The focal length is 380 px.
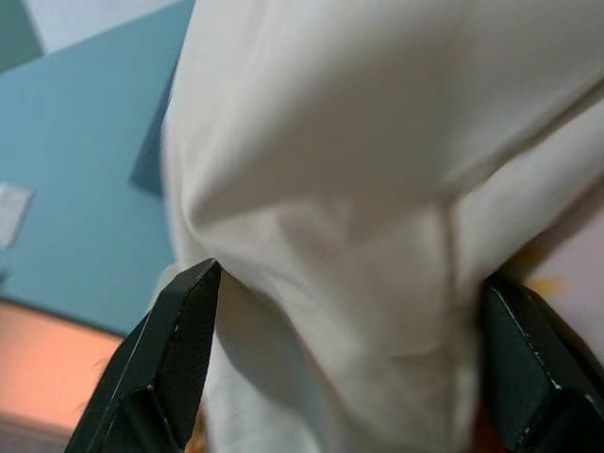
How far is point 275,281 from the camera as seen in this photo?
90 millimetres

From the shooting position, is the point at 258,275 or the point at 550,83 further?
the point at 258,275

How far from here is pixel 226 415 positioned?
4.36 inches

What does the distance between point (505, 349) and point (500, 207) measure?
1.21 inches

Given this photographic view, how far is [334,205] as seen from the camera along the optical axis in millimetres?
80

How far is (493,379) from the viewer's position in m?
0.09

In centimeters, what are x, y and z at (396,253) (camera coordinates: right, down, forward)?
(2.0, 0.7, 8.4)

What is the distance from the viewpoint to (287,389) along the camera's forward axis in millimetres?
102

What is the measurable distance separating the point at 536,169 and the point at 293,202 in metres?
0.05

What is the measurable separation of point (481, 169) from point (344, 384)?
2.22 inches

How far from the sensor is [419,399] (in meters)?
0.09

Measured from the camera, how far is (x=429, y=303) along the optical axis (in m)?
0.09

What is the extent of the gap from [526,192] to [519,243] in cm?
1.2

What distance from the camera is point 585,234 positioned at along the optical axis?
0.07 metres

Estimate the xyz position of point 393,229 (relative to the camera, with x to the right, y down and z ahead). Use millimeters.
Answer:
(19, 2, 83)

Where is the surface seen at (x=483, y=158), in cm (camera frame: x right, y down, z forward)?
(3.6, -1.2, 7.6)

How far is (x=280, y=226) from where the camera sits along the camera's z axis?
0.269ft

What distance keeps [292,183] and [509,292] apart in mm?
52

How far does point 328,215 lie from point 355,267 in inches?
0.50
